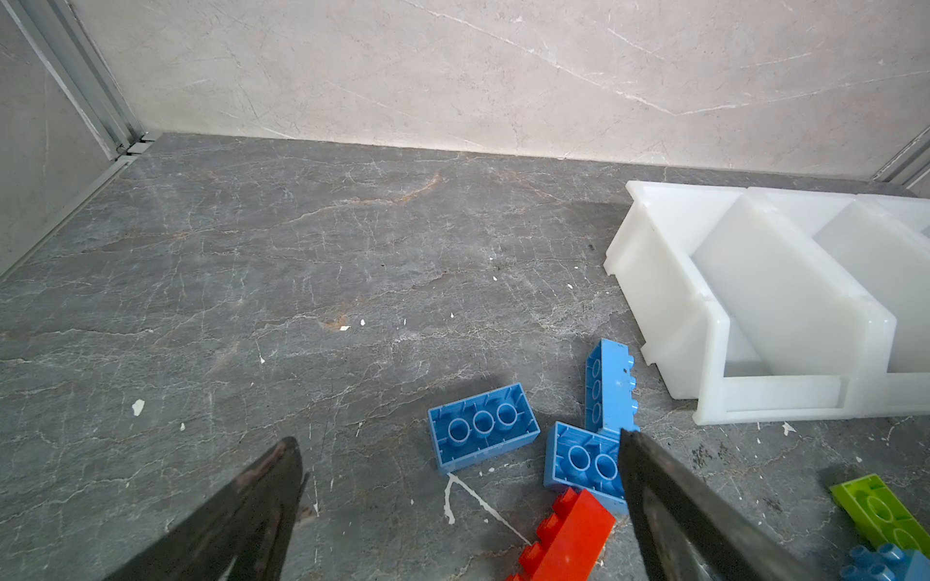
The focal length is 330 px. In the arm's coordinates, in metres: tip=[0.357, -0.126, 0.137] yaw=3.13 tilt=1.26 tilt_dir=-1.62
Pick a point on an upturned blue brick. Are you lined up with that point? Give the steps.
Upturned blue brick: at (483, 427)
Going straight down, the gripper lands at: (439, 542)
Gap right in the picture ≈ 0.023 m
Gap up in the picture ≈ 0.050 m
Picture right, in the arm's axes = (cos(yaw), sin(yaw)) = (cos(3.13), sin(3.13)) = (-1.000, 0.012)
Picture up, in the arm's axes = (-sin(yaw), cos(yaw)) = (-0.012, -1.000)
Move = gap right × picture right + gap up × picture up = 0.023 × (-1.000, 0.012) + 0.050 × (-0.012, -1.000) = (-0.024, -0.050) m
New position = tip + move = (0.357, -0.126) + (-0.024, -0.050) = (0.333, -0.176) m
Distance to move = √((-0.024)² + (-0.050)²) = 0.055 m
Lined up (within 0.02 m)? 0.055 ≥ 0.02, so no
